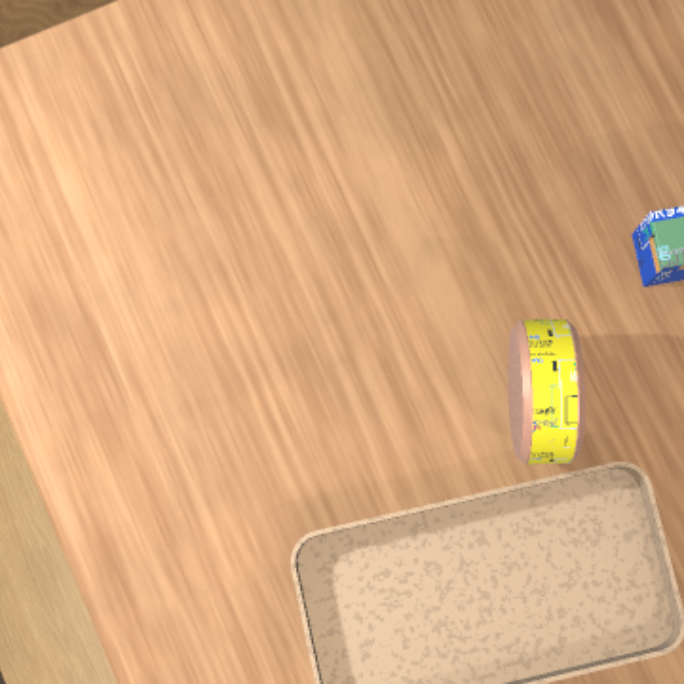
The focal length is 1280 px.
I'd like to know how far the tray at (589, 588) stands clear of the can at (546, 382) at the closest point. Roughly 0.8 cm
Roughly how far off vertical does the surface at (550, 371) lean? Roughly 82 deg
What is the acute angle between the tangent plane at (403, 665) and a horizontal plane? Roughly 0 deg
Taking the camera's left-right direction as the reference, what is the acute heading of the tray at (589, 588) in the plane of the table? Roughly 12 deg
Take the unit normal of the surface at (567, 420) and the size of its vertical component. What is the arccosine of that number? Roughly 30 deg
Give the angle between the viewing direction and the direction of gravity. Roughly 9 deg
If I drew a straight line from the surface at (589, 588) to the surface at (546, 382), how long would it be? Roughly 14.6 cm
